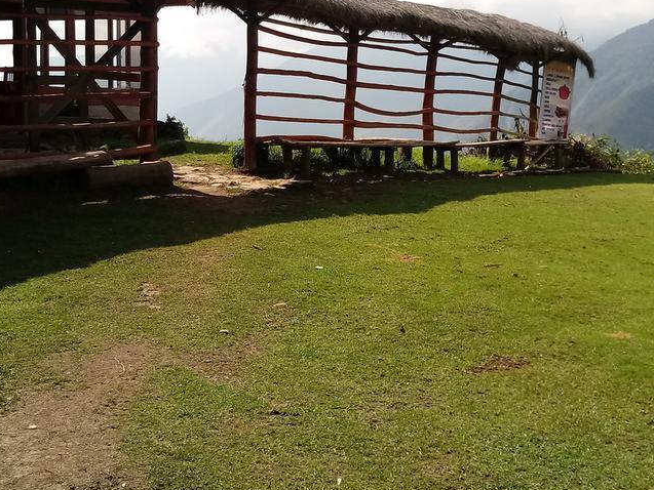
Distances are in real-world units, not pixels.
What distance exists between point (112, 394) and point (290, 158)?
897 cm

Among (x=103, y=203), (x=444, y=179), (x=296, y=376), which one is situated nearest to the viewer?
(x=296, y=376)

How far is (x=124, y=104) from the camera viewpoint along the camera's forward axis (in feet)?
60.1

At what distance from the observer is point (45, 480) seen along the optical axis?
4.07m

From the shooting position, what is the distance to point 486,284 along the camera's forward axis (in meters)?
7.66

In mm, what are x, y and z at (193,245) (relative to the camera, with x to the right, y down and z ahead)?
(-1386, -1, 8570)

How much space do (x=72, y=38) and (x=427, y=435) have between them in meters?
15.9

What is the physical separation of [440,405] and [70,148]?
11.9 metres

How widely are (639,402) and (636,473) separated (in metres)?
0.97

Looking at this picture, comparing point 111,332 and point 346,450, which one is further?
point 111,332

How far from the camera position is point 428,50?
16.6 m

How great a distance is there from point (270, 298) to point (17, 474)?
3.13 meters

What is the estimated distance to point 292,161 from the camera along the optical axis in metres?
13.7

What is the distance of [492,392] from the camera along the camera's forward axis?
5.25 m

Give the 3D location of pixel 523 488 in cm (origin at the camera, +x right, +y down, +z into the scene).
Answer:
(95, 118, 413)

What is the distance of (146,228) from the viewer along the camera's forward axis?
9.12 metres

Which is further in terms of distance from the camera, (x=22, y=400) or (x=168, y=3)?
(x=168, y=3)

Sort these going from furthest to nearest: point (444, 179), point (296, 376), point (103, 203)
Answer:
point (444, 179) > point (103, 203) > point (296, 376)

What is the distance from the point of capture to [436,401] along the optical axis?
16.7 ft

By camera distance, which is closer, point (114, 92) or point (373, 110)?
point (114, 92)

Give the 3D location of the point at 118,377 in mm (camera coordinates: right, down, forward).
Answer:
(-1320, 836, 5267)

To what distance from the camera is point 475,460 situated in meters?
4.38

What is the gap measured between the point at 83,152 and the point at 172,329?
5286mm
